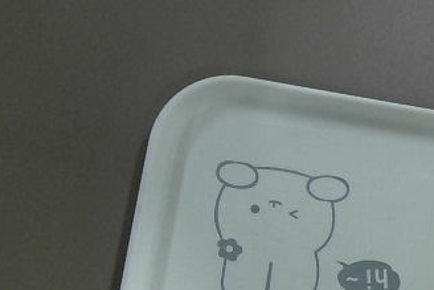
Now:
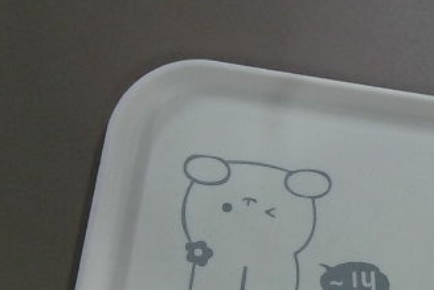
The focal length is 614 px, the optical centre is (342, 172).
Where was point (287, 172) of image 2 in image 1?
[309, 178]
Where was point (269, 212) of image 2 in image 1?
[292, 214]
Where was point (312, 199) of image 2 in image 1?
[332, 202]
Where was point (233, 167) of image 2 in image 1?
[260, 172]
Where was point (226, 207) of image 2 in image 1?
[255, 208]
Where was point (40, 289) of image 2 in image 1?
[89, 279]
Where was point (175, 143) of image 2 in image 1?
[209, 150]
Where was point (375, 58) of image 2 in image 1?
[390, 74]
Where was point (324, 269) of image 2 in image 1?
[342, 266]
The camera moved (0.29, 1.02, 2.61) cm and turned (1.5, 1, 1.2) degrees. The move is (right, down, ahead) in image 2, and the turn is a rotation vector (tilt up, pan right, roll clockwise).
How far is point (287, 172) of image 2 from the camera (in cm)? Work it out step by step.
Same point in image 1: (309, 178)
Lens distortion: small
Corrected for the turn = (309, 178) rotated by (-1.5, -1, -1.2) degrees = (299, 195)
Shift in y = 195 - 172 = 23 px
Pixels from centre = 195 - 172 = 23 px
Depth = (focal length · move down - pixels from centre · move ahead) / shift = (614 · 1.02 - 23 · 2.61) / 23 = (626.28 - 60.03) / 23 = 566.25 / 23 = 24.6 cm
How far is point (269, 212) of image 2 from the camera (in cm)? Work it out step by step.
Same point in image 1: (292, 214)
Lens distortion: small
Corrected for the turn = (292, 214) rotated by (-1.5, -1, -1.2) degrees = (282, 231)
Shift in y = 231 - 212 = 19 px
Pixels from centre = 231 - 172 = 59 px
Depth = (focal length · move down - pixels from centre · move ahead) / shift = (614 · 1.02 - 59 · 2.61) / 19 = (626.28 - 153.99) / 19 = 472.29 / 19 = 24.9 cm
